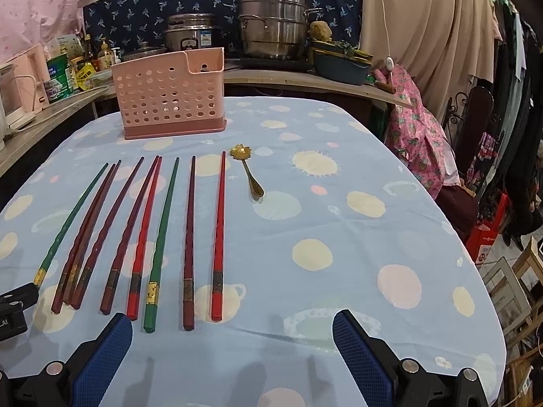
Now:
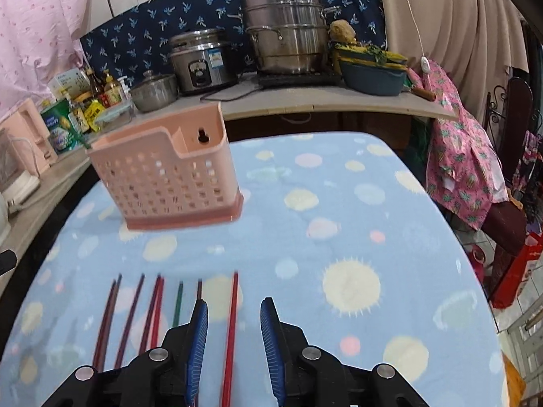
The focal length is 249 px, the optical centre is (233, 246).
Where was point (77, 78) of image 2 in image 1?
[73, 43]
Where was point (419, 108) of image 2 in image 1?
[378, 94]
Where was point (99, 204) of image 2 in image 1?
[95, 130]
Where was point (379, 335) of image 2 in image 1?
[340, 188]
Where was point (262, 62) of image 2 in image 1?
[246, 46]
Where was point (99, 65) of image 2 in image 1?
[95, 34]
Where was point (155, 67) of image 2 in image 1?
[149, 41]
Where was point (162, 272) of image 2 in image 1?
[160, 154]
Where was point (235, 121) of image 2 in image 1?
hidden
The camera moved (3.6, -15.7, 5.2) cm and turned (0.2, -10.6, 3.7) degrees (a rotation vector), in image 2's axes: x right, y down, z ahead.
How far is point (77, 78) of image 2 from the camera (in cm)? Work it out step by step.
In image 1: (73, 43)
Lens distortion: too large to triangulate
Estimated depth ≈ 82.0 cm
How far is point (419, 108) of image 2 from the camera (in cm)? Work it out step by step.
In image 1: (378, 94)
Lens distortion: too large to triangulate
Estimated depth ≈ 47.3 cm
